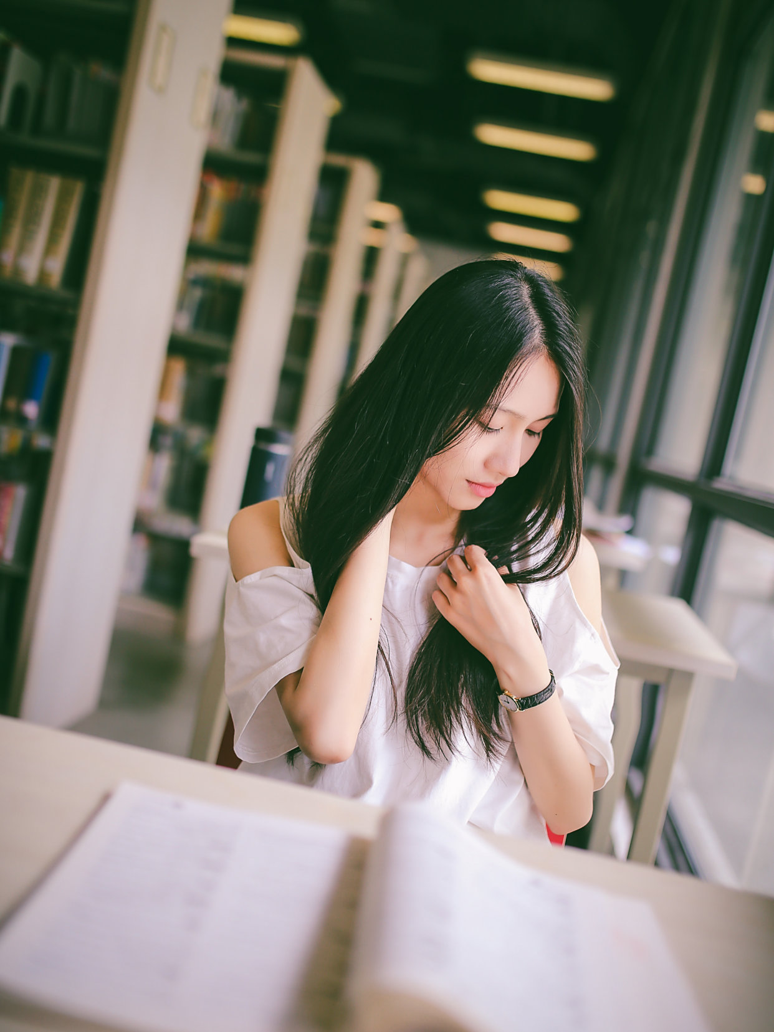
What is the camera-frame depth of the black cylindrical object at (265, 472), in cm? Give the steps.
Edge pixels: (273, 426), (257, 503)
Real size parallel to the image plane ≈ 17.2 cm
Apparent size = √((273 - 257)² + (503 - 426)²) = 79 px
Focal length ≈ 750 px
Distance = focal length · real size / apparent size = 750 · 17.2 / 79 = 163.3 cm
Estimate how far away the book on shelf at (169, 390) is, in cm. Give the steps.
Edge pixels: (177, 356), (166, 424)
Real size parallel to the image plane ≈ 28.9 cm
Apparent size = √((177 - 166)² + (424 - 356)²) = 69 px
Distance = focal length · real size / apparent size = 750 · 28.9 / 69 = 314.1 cm
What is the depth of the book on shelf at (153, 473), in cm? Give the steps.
Edge pixels: (165, 433), (149, 514)
Real size parallel to the image plane ≈ 35.5 cm
Apparent size = √((165 - 149)² + (514 - 433)²) = 83 px
Distance = focal length · real size / apparent size = 750 · 35.5 / 83 = 320.8 cm
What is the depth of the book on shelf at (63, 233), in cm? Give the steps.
Edge pixels: (74, 178), (47, 288)
Real size parallel to the image plane ≈ 30.8 cm
Apparent size = √((74 - 47)² + (288 - 178)²) = 113 px
Distance = focal length · real size / apparent size = 750 · 30.8 / 113 = 204.4 cm
